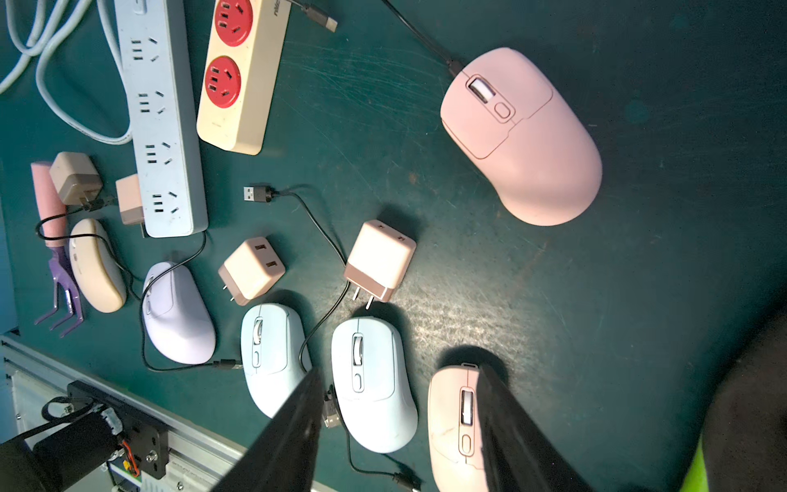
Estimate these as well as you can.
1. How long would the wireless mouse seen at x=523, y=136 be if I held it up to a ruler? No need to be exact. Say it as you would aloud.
eleven centimetres
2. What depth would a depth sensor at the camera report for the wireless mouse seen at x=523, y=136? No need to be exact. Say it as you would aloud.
sixteen centimetres
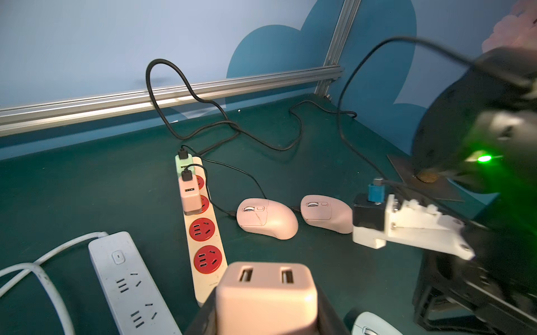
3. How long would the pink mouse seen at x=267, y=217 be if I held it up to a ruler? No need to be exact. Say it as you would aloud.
ten centimetres
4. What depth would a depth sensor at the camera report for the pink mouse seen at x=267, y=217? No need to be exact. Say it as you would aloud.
twenty-nine centimetres
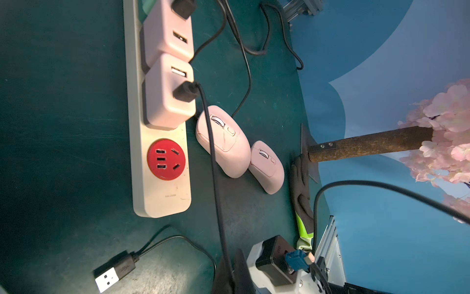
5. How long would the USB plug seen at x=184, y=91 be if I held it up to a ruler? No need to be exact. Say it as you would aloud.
two centimetres
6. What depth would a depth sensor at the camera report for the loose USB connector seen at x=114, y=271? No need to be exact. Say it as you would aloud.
thirteen centimetres
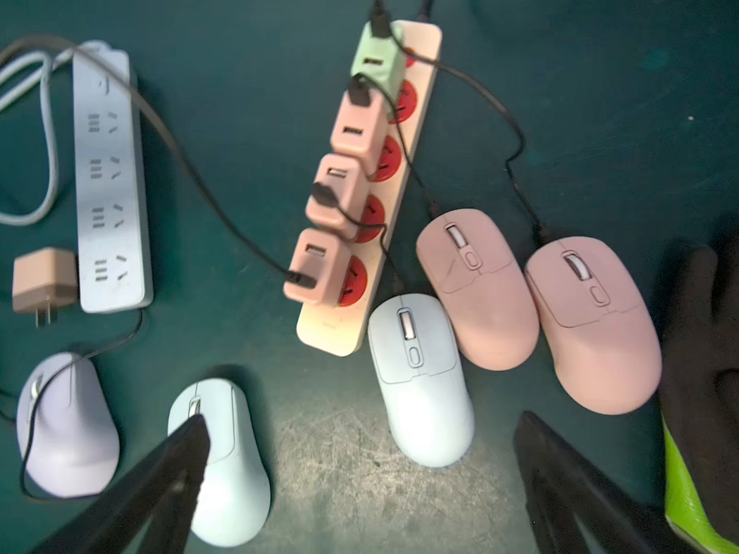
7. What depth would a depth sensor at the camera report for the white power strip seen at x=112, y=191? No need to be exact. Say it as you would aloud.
twenty-seven centimetres
